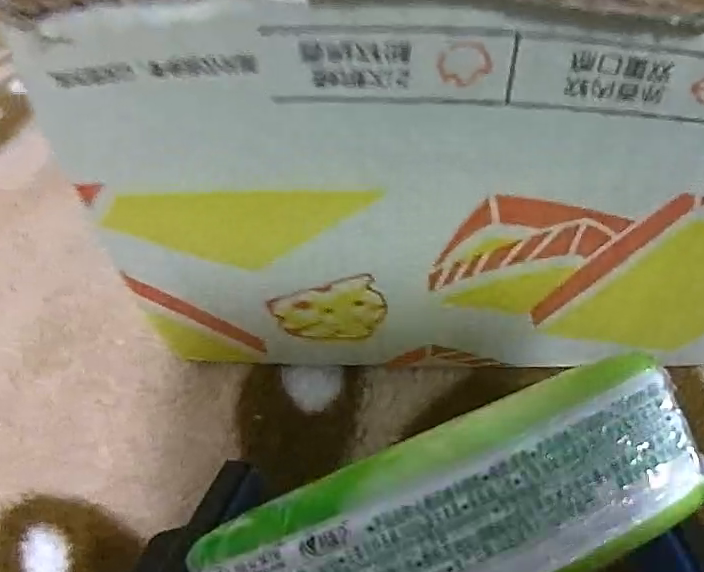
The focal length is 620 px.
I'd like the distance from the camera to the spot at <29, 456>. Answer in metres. The depth is 0.158 m.
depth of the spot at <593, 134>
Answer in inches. Depth: 3.5 in.
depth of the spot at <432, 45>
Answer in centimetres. 8.0 cm.
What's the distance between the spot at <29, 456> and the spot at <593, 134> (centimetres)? That's roughly 16.6 cm.
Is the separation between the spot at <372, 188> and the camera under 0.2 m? yes
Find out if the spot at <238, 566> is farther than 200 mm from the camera no
